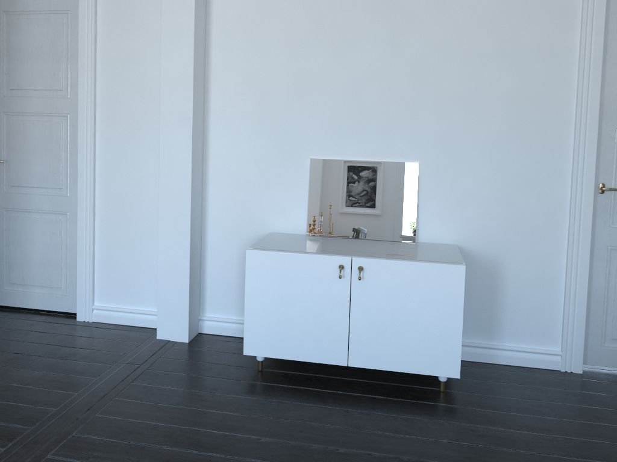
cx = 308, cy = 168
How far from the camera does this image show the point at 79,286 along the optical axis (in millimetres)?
3808

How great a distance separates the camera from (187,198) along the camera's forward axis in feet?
11.3

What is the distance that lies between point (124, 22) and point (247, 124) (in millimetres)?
1134

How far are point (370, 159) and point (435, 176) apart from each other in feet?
1.40

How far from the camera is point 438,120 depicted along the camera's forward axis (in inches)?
131

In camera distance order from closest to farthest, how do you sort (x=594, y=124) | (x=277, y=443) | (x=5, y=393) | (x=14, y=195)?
(x=277, y=443) < (x=5, y=393) < (x=594, y=124) < (x=14, y=195)

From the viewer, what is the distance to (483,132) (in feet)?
10.7

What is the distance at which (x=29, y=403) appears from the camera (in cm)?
265

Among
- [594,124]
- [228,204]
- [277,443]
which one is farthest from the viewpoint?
[228,204]

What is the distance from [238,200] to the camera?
3585 mm

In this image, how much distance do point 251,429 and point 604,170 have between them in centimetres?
249

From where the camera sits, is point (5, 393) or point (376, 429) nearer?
point (376, 429)

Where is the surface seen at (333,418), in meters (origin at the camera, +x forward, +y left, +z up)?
(2.61, -0.12, -1.23)

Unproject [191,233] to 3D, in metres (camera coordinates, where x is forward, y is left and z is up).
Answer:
(3.47, 0.76, -0.43)

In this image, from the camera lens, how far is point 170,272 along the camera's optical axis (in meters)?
3.49

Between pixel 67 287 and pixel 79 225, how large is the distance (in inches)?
20.5

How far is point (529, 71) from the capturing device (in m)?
3.21

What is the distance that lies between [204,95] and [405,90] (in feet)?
4.38

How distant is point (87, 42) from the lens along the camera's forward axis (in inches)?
146

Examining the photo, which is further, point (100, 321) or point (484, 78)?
point (100, 321)

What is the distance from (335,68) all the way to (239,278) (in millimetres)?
1552

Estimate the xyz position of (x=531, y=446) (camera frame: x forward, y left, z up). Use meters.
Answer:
(2.43, -1.02, -1.27)
